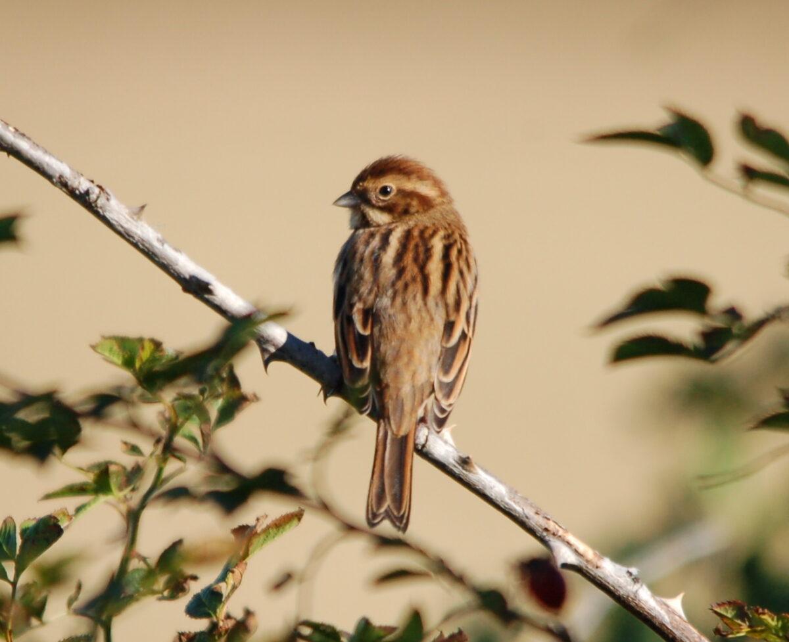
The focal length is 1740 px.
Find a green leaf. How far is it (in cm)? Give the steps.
Location: (670, 137)
Endpoints: (588, 138), (711, 140)
Apparent span = sqrt((711 - 588)**2 + (140 - 138)**2) = 123 px
Real span ~ 4.5 cm
Distance from the camera = focal length * real span / apparent span = 1740 * 4.5 / 123 = 63.7 cm
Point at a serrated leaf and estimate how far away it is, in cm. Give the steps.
Location: (665, 299)
Endpoints: (597, 324), (709, 288)
Apparent span = sqrt((709 - 597)**2 + (324 - 288)**2) = 118 px
Real span ~ 4.1 cm
Distance from the camera = focal length * real span / apparent span = 1740 * 4.1 / 118 = 60.5 cm
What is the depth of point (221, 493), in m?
0.55
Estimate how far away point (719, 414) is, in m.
0.80
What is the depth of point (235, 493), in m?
0.55
